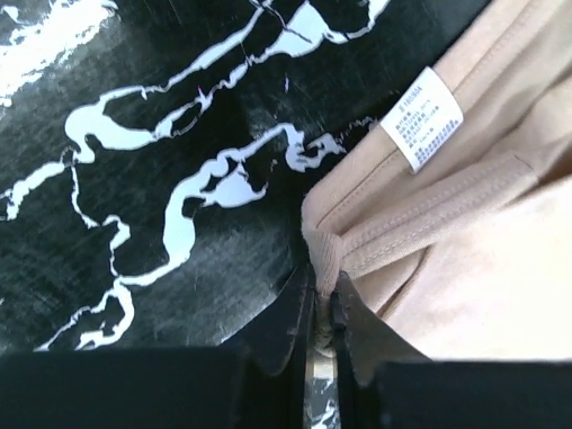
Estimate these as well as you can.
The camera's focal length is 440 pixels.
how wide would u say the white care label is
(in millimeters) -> 29 millimeters
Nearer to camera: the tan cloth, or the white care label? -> the white care label
